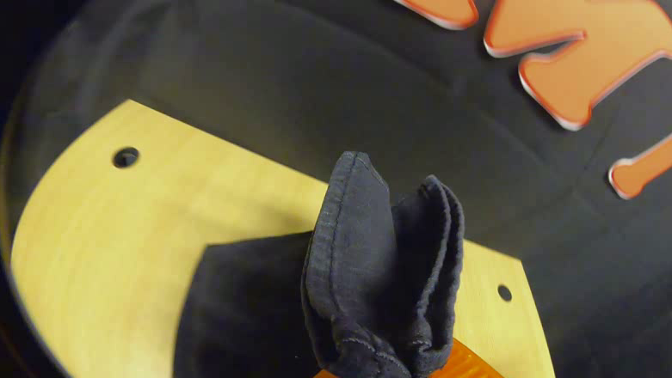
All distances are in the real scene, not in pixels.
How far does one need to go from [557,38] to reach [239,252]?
1.795 feet

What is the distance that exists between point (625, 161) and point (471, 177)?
31.6 centimetres

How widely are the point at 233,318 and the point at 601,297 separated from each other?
3.087ft

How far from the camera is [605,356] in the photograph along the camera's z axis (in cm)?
43.5

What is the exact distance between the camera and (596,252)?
43.4 centimetres

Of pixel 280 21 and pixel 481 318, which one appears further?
pixel 481 318

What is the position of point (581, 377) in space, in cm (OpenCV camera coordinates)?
(83.7, 81.6, 46.4)

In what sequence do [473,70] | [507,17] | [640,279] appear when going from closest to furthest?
[507,17]
[473,70]
[640,279]

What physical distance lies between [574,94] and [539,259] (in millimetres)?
567

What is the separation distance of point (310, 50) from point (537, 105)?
0.33 meters

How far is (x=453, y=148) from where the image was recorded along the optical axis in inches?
16.15

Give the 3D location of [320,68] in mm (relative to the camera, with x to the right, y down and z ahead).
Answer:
(-32, -194, 361)

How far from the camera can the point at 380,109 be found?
1.283 feet

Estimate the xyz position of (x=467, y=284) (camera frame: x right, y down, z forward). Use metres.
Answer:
(0.291, 0.252, 0.540)

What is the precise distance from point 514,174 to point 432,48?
29.7cm

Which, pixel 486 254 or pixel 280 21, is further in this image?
pixel 486 254

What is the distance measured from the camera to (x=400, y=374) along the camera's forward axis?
75mm

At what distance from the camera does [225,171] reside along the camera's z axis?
1.692 feet

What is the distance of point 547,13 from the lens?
18.8cm

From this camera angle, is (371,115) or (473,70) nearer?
(473,70)

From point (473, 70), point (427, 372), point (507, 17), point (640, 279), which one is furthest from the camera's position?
point (640, 279)

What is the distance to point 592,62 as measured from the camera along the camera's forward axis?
8.09 inches

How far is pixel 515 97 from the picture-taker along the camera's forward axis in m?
0.30
